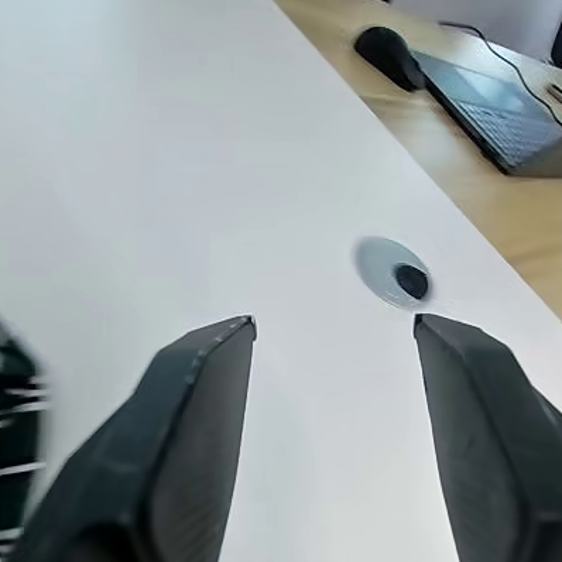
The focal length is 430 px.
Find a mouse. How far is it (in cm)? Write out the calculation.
Pixel: (389, 52)
Edges: (363, 31), (423, 82)
Span in the image = sqrt((423 - 363)^2 + (82 - 31)^2) = 79 px
True span ≈ 9.0 cm
Depth = focal length * true span / span in the image = 430 * 9.0 / 79 = 49.0 cm
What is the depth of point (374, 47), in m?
0.490
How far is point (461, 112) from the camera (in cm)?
51.0
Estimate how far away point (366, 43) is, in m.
0.492
